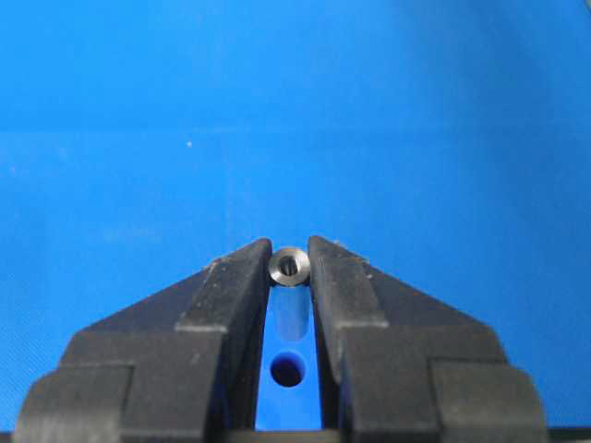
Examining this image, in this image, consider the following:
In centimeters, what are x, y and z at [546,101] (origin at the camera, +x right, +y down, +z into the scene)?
(15.7, -7.9, 36.9)

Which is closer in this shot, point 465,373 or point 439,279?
point 465,373

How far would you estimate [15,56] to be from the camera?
342 mm

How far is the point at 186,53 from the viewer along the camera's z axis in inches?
14.08

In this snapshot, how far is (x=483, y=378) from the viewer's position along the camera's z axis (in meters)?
0.08

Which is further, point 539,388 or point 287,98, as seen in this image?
point 287,98

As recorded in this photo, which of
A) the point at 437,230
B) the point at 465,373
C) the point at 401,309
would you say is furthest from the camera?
the point at 437,230

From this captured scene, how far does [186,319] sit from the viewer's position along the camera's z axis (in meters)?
0.10

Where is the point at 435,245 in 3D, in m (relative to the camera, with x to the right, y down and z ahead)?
(0.074, 0.008, 0.309)

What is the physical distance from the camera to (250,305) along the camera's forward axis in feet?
0.37

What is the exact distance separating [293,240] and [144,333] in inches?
8.47

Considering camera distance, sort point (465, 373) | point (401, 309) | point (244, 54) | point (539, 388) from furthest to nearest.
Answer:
point (244, 54) > point (539, 388) > point (401, 309) > point (465, 373)

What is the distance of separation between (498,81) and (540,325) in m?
0.16

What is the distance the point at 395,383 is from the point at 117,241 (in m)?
0.23

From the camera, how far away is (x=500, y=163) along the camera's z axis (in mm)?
341

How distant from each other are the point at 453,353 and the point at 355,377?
0.046 ft

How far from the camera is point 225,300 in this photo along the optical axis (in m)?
0.10

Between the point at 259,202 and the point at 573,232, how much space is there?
0.556ft

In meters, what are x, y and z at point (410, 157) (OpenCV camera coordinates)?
(0.067, -0.041, 0.336)

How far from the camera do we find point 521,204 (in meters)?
0.33

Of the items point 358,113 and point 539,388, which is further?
point 358,113

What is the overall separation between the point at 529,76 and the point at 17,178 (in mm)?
307

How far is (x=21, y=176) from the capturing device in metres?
0.30
